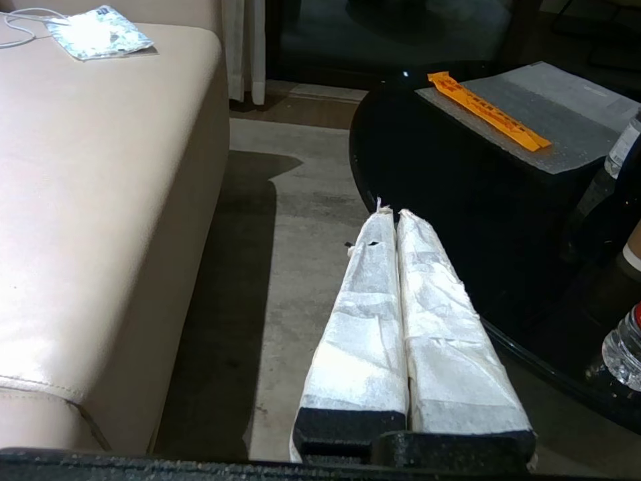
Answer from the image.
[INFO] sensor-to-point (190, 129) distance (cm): 65.5
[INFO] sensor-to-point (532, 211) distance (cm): 57.4
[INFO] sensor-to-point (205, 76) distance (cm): 77.2
